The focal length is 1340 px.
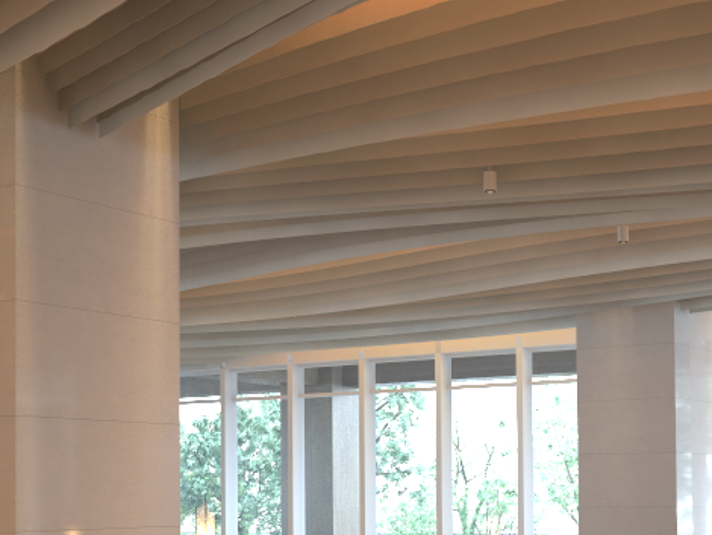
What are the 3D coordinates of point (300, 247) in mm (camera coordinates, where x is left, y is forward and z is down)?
(483, 12301, -164)

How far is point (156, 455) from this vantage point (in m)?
8.26

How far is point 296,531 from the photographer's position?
2095 cm

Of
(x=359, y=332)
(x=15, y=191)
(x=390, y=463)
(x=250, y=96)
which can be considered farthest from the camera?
(x=390, y=463)

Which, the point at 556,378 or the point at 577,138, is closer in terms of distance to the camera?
the point at 577,138

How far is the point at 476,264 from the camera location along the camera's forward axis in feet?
43.8

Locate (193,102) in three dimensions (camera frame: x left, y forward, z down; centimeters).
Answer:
(98, 866, -99)

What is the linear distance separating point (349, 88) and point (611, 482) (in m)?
8.55

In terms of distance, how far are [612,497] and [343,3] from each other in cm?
1039

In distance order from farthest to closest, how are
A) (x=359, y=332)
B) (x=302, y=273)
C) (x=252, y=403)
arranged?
(x=252, y=403), (x=359, y=332), (x=302, y=273)

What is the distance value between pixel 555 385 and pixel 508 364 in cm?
83

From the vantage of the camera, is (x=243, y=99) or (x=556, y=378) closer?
(x=243, y=99)

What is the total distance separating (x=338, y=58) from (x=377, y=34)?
12.0 inches

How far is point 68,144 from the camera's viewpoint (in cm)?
800

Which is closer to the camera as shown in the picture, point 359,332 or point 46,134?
point 46,134

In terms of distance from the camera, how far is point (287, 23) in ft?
20.8

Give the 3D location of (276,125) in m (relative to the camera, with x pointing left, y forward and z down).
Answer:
(0.47, 8.51, -0.85)

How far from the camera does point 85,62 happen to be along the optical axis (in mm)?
7552

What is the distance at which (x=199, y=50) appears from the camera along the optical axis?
22.1ft

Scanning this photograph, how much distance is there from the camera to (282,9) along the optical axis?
6.09 m

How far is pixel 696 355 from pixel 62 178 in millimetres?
9542

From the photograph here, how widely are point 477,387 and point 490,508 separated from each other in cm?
177

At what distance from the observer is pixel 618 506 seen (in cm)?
1511
